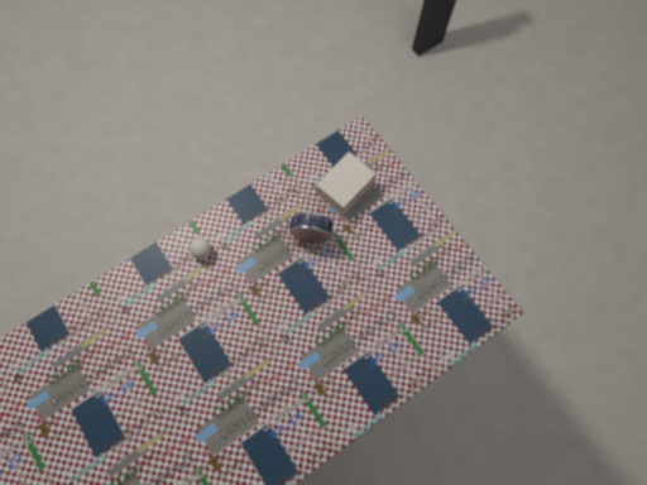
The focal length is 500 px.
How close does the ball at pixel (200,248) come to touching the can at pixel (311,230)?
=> About 159 millimeters
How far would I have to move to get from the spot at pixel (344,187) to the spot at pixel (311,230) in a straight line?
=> About 124 millimeters
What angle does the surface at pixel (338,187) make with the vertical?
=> About 90°
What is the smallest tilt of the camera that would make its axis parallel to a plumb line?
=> About 18°
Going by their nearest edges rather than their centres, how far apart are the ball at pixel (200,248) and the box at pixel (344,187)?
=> About 241 millimeters
